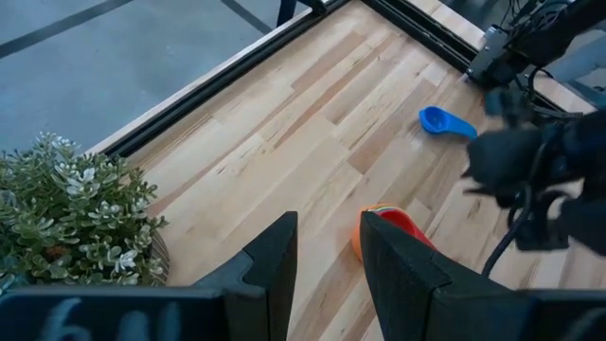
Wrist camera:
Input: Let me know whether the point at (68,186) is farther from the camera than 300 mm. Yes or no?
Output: No
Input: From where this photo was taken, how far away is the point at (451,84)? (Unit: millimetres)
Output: 654 mm
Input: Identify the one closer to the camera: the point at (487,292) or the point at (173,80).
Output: The point at (487,292)
